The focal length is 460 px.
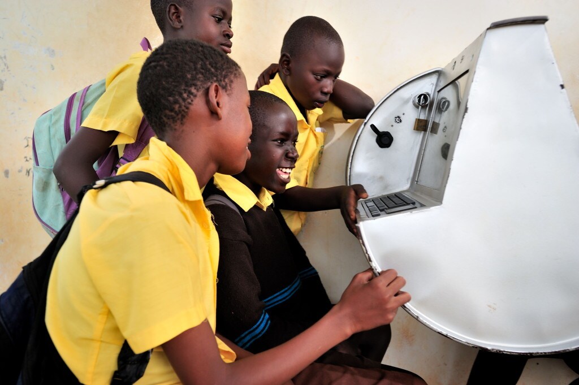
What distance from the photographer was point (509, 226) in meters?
0.86

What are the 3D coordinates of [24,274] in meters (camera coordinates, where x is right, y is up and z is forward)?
(-0.37, -0.11, 0.65)

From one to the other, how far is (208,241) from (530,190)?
0.59m

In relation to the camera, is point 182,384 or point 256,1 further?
point 256,1

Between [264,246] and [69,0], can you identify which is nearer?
[264,246]

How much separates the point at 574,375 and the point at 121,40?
1932 mm

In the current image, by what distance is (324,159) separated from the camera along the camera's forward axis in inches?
65.2

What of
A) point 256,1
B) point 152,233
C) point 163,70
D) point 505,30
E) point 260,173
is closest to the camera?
point 152,233

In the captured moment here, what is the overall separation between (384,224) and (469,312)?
0.76 feet

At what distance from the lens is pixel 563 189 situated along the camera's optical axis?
0.85m

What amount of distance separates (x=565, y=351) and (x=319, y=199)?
2.29 feet

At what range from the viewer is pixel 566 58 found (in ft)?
4.46

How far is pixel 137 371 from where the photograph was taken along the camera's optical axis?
24.6 inches

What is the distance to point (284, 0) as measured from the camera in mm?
1657

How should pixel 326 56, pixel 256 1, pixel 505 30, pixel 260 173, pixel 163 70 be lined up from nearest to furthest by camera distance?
pixel 163 70
pixel 505 30
pixel 260 173
pixel 326 56
pixel 256 1

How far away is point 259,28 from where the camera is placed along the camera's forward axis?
5.59ft

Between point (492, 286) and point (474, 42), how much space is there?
54cm

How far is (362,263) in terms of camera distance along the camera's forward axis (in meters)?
1.61

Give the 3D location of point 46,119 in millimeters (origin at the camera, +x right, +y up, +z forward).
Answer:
(-627, 189, 1189)

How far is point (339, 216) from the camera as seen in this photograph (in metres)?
1.63

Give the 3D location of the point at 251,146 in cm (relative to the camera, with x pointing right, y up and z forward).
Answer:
(-9, 11, 113)

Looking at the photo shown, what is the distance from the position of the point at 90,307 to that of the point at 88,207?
0.43 ft

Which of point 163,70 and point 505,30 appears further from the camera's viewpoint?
point 505,30
